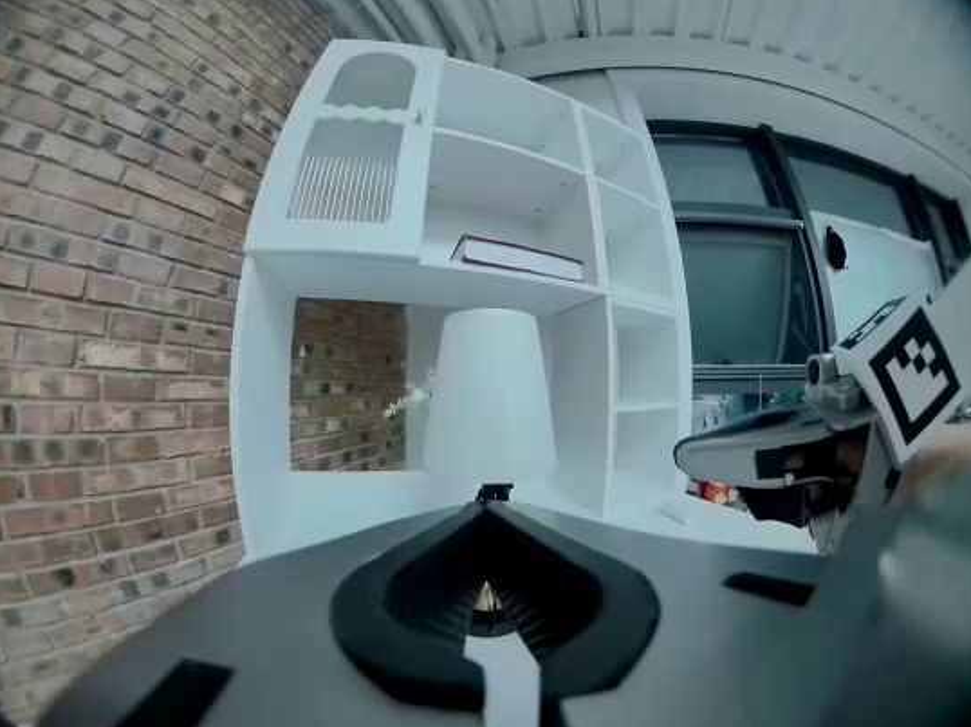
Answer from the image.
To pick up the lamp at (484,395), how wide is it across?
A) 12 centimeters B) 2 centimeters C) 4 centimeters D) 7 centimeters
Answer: A
